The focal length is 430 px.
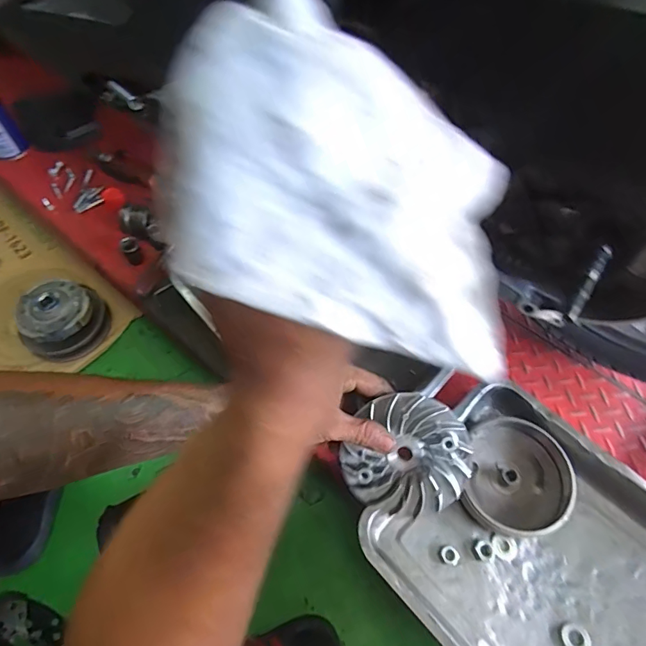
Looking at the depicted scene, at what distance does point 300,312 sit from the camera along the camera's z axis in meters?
0.13

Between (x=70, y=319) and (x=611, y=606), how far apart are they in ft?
2.78

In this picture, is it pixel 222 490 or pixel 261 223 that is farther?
pixel 222 490

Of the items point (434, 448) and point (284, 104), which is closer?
point (284, 104)

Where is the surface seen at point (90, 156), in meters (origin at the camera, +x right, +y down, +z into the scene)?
(-0.433, -0.309, 0.808)

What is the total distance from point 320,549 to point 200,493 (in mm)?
504

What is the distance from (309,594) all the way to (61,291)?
24.91 inches

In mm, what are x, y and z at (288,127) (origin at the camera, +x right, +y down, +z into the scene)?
(-9, -50, 110)

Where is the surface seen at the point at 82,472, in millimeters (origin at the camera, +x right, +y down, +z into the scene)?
(-180, 112, 324)

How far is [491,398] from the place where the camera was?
0.59m

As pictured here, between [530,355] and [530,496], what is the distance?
20.1 cm

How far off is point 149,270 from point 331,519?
47.8 centimetres

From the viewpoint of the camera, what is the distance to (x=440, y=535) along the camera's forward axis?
50.8 cm

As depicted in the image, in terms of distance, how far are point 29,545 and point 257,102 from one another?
0.75m

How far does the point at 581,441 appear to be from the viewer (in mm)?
527

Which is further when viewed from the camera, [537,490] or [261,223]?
[537,490]

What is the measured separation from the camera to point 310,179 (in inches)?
4.59

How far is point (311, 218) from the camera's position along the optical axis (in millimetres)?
122

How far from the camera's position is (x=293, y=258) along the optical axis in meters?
0.13

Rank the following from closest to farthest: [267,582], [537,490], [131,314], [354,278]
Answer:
[354,278] < [537,490] < [267,582] < [131,314]

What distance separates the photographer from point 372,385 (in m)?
0.39

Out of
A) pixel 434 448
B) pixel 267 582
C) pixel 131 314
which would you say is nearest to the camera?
pixel 434 448

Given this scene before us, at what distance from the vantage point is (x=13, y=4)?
0.51 m
